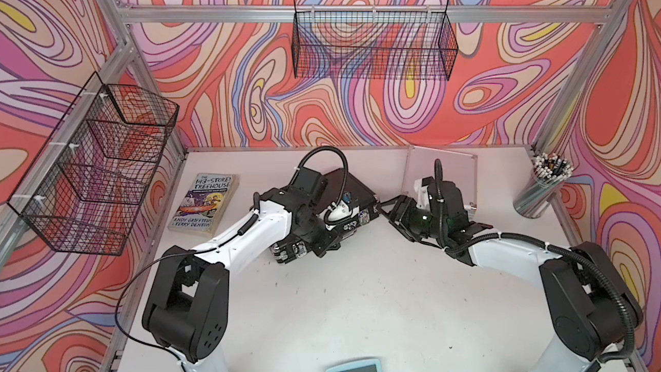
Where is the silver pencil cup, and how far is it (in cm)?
(550, 171), 92.6 cm
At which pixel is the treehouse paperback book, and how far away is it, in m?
(206, 201), 1.054 m
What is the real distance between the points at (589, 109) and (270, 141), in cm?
94.2
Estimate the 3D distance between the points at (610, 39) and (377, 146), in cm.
68.0
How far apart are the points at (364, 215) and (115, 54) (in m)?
0.72
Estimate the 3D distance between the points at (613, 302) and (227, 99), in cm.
102.3
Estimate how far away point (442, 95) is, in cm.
112.0
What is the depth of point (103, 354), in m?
0.87
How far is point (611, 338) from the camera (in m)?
0.47
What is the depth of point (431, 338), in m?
0.85
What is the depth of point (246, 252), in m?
0.54
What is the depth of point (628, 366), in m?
0.83
